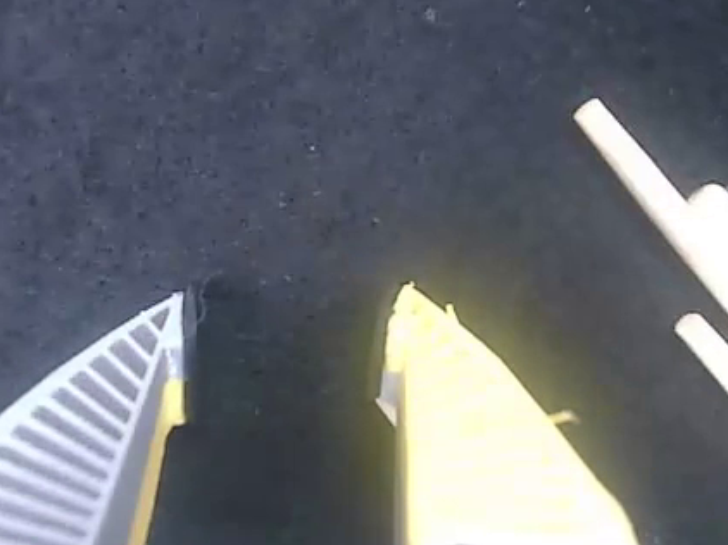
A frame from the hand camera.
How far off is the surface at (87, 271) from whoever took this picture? About 11.7 centimeters
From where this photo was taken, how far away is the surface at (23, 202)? About 11.4 centimeters
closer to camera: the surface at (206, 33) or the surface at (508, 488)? The surface at (508, 488)
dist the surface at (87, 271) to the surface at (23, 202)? About 1.4 centimeters
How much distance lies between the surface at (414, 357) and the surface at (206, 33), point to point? About 5.7 centimeters
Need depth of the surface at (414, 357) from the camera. About 10.9 centimeters
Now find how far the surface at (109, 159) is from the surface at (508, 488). About 7.2 centimeters
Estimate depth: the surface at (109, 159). About 11.5 centimeters
